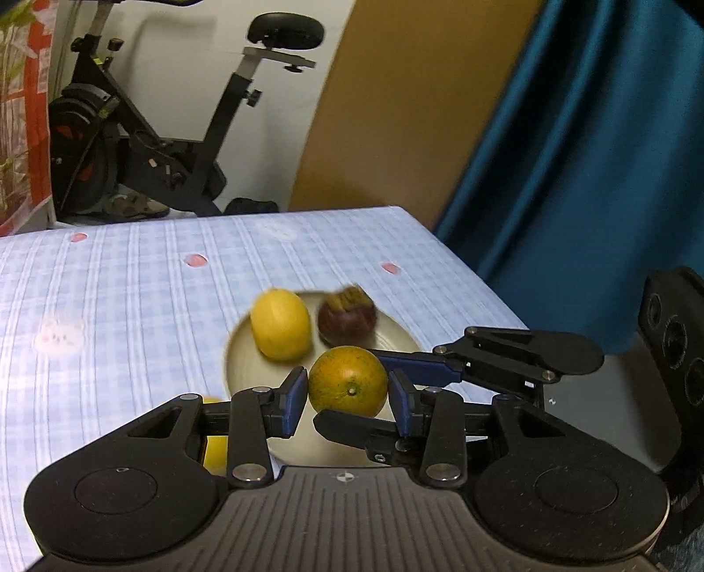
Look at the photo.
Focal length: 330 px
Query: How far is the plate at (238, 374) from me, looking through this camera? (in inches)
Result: That's 10.2 inches.
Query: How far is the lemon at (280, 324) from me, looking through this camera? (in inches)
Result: That's 10.4 inches.
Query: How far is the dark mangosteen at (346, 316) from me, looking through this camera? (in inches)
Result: That's 11.6 inches.
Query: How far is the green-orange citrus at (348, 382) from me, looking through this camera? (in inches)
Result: That's 5.8 inches.
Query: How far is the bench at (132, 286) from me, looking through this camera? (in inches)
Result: That's 11.6 inches.
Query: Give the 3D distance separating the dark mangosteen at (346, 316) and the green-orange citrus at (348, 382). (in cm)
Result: About 14.7 centimetres, straight-line.
